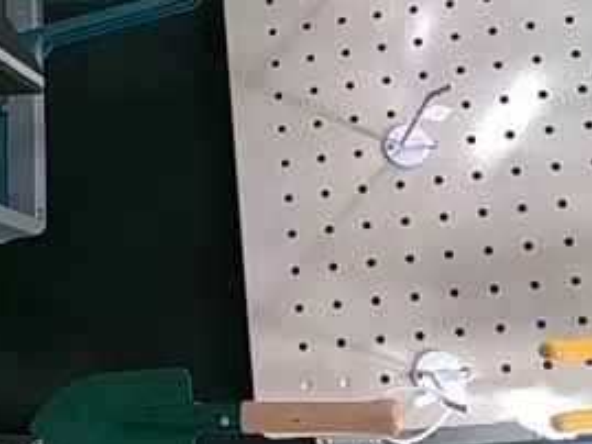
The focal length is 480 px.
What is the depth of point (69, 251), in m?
0.410
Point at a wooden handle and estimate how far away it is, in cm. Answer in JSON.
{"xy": [375, 416], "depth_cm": 25.9}
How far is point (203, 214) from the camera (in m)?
0.402
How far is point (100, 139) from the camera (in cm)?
41.9
